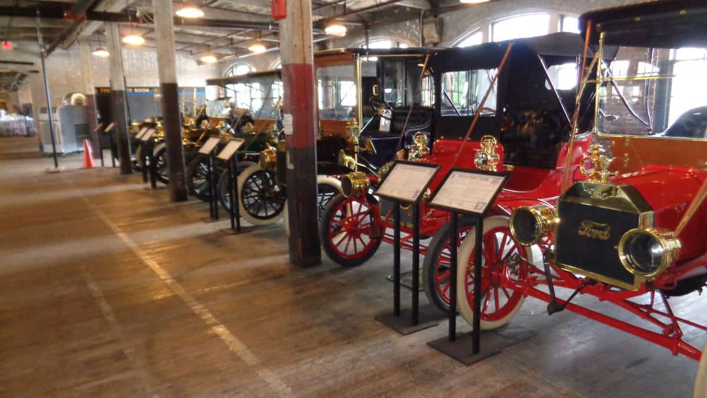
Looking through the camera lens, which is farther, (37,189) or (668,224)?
(37,189)

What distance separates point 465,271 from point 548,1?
7927 millimetres

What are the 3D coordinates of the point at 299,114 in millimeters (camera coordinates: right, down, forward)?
(-466, -726, 4324)

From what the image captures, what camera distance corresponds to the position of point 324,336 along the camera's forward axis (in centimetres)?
319

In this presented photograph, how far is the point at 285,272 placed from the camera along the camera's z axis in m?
4.44

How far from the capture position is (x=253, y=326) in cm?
336

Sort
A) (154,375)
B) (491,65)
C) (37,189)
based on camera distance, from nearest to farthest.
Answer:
(154,375) → (491,65) → (37,189)

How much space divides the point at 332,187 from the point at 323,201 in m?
1.03

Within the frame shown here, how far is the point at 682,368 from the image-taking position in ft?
8.94

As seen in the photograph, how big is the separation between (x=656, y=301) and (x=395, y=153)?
9.39 ft

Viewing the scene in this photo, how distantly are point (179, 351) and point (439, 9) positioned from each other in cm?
1020

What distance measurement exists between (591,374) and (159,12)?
6.87 m

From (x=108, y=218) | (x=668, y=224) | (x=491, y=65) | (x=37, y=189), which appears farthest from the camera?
(x=37, y=189)

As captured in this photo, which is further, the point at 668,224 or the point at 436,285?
the point at 436,285

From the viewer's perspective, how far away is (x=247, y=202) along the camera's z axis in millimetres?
6273

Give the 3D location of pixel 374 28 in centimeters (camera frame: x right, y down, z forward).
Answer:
(56, -455, 1349)

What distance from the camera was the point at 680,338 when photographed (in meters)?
2.21

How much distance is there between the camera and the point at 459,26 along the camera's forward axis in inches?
435

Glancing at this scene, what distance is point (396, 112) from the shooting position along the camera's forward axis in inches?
229

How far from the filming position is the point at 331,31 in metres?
10.2

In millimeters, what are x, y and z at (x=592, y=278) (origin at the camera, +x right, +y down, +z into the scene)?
(1113, 371, 2355)

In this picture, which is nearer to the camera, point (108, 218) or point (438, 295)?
point (438, 295)

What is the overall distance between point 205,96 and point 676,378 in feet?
38.6
